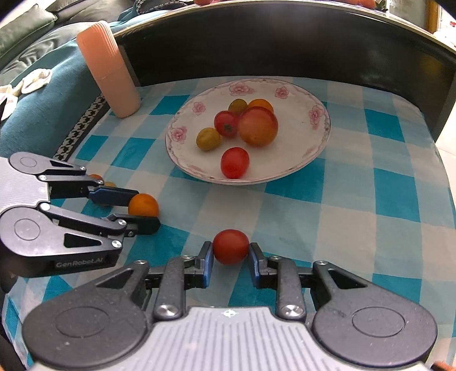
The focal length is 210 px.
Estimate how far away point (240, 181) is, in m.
0.174
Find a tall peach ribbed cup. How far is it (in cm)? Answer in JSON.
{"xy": [97, 44], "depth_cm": 20.8}
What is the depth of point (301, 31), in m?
0.216
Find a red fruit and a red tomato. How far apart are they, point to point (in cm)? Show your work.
Red fruit: at (225, 121), depth ≈ 22.3 cm
Red tomato: at (230, 244), depth ≈ 13.8 cm
Gap in the image plane ≈ 11.5 cm
Depth gap = 22.3 − 13.8 = 8.5 cm
Total distance = √(gap in the image plane² + depth gap²) = √(11.5² + 8.5²) = 14.3 cm
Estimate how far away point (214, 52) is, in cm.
29.1
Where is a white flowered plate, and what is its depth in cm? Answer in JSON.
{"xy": [303, 118], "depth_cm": 22.9}
